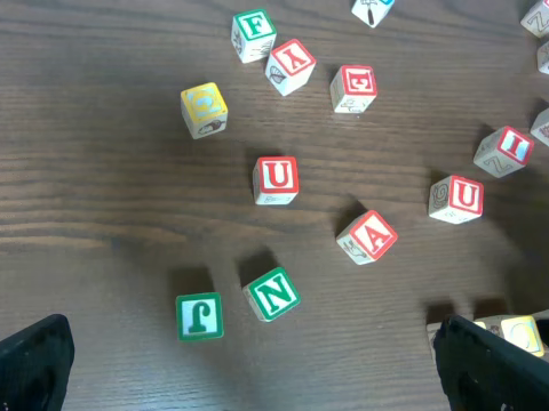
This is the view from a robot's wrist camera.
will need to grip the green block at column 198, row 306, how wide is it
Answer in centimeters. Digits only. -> 3
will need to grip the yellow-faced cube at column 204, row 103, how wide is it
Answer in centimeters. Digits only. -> 3
